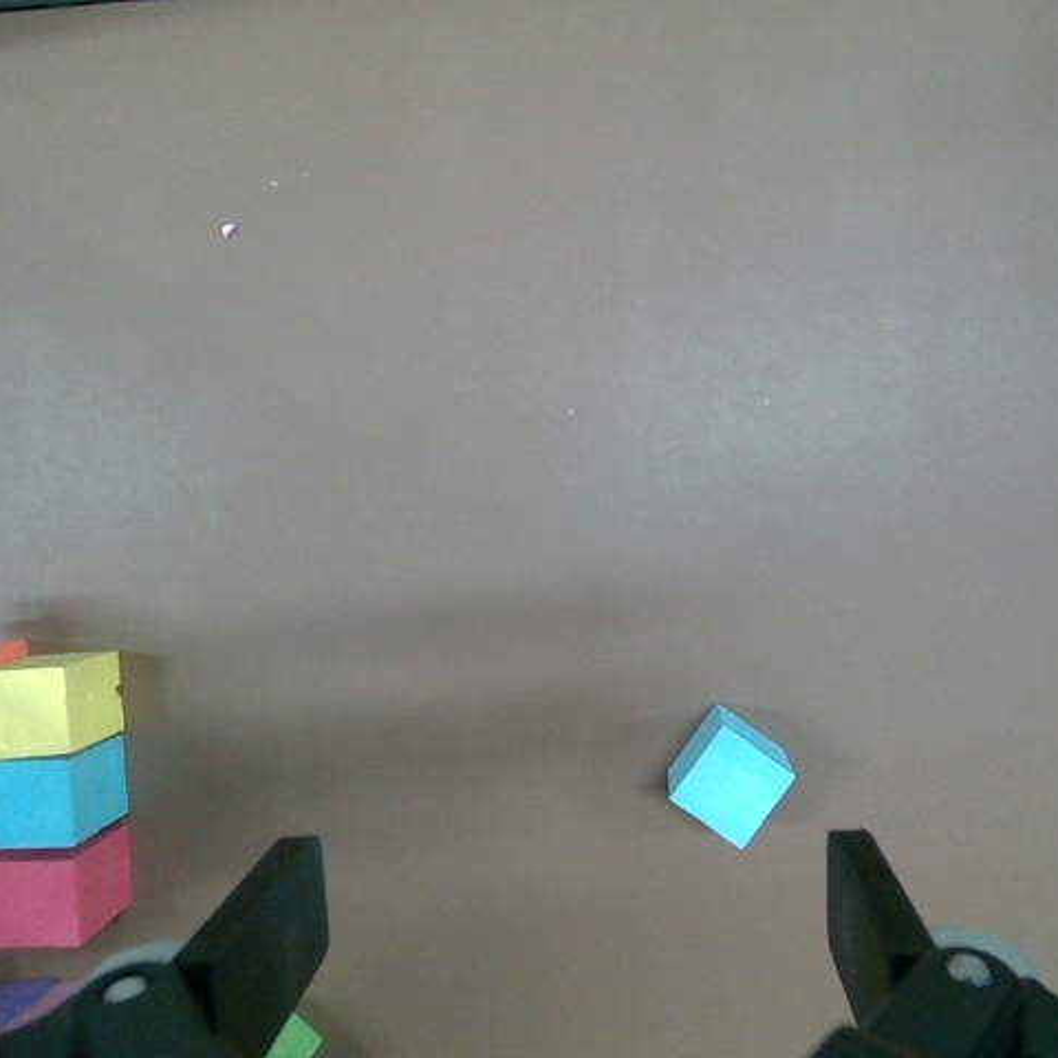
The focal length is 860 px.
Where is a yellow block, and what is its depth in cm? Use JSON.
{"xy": [45, 704], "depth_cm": 55.3}
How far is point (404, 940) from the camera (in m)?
0.62
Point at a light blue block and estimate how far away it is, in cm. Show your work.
Pixel: (45, 803)
Edge pixels: (48, 758), (65, 847)
Apparent size = sqrt((65 - 48)^2 + (847 - 758)^2) = 91 px
Actual size: about 6.0 cm
Depth = focal length * actual size / apparent size = 860 * 6.0 / 91 = 56.7 cm
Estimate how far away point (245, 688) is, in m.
0.61
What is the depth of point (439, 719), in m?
0.61
